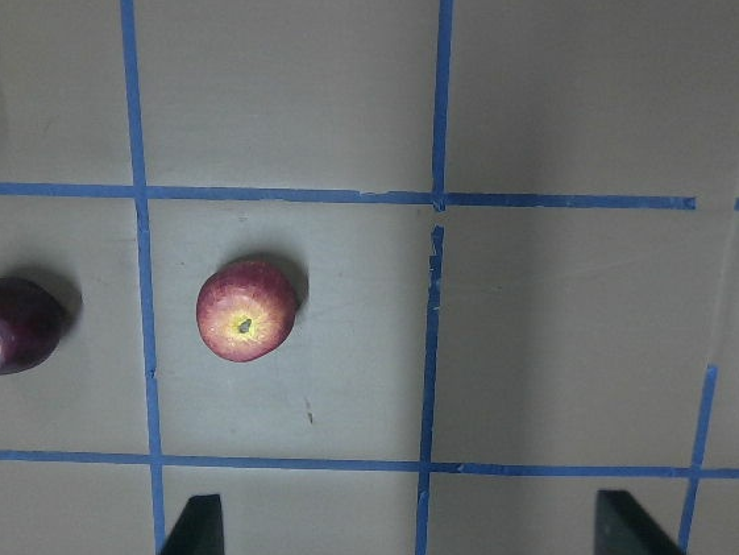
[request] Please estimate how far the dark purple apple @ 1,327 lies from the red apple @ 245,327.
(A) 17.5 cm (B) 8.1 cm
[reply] (A) 17.5 cm
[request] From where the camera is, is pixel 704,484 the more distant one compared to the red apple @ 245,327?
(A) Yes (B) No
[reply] (A) Yes
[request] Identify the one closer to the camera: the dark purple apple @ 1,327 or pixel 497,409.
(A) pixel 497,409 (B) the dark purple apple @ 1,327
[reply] (B) the dark purple apple @ 1,327
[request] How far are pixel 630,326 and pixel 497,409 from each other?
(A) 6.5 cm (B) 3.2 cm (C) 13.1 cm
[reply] (C) 13.1 cm
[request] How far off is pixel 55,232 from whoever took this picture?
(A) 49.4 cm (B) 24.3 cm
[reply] (A) 49.4 cm
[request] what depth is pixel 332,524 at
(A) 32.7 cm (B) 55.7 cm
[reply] (B) 55.7 cm
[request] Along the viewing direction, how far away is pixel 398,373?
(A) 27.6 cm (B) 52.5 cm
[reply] (B) 52.5 cm
